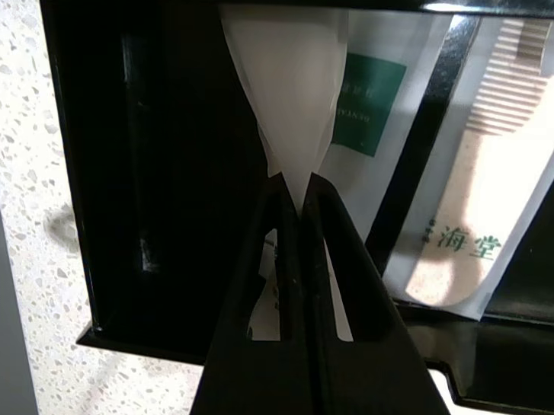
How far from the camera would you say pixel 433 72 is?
147mm

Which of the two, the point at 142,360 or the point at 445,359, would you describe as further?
the point at 142,360

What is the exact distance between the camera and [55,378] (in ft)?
0.84

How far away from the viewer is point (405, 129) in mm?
149

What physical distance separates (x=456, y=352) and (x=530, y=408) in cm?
2.7

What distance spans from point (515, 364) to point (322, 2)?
0.13 m

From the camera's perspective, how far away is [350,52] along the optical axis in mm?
144

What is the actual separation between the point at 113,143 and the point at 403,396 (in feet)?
0.41

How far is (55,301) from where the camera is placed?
0.23 metres

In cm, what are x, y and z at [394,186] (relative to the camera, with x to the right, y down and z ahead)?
(3.9, -0.7, 16.9)

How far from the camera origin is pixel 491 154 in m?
0.16

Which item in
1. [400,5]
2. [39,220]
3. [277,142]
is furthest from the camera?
[39,220]

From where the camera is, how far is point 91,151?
0.15 metres

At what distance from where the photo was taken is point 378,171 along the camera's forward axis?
0.16m

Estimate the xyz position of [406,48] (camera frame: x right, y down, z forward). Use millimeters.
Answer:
(36, -44, 140)

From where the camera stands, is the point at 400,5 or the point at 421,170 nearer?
the point at 400,5

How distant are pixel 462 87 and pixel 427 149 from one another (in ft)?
0.07

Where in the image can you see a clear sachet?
[288, 86]
